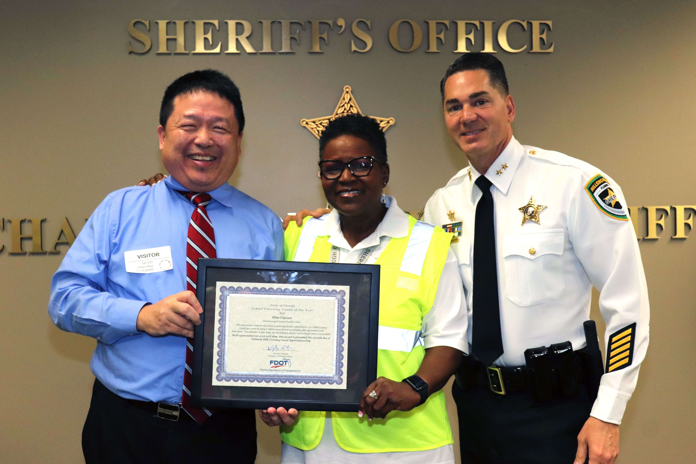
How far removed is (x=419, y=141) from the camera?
3.63 metres

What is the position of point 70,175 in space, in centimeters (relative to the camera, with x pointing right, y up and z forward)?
(-186, 38, 352)

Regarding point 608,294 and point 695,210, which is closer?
point 608,294

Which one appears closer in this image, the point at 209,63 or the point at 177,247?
the point at 177,247

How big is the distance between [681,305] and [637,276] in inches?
90.3

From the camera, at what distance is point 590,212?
6.11 feet

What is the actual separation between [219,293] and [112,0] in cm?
287

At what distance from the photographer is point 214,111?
182cm

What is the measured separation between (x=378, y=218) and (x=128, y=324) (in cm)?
88

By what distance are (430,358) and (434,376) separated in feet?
0.20

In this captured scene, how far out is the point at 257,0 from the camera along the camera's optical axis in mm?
3514

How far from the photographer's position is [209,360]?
1.51m

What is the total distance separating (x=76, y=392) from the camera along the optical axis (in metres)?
3.54

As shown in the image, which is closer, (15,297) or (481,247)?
(481,247)

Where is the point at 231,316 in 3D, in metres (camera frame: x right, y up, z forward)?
(-0.34, -0.24, 1.52)

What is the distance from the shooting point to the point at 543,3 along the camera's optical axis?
362 cm

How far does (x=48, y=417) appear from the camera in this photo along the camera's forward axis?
3.52 m

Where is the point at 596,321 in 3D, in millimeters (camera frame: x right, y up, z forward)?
(1748, -629, 3684)

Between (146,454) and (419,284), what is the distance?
104 centimetres

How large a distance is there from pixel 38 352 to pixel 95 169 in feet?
4.21

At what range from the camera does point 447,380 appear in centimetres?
164
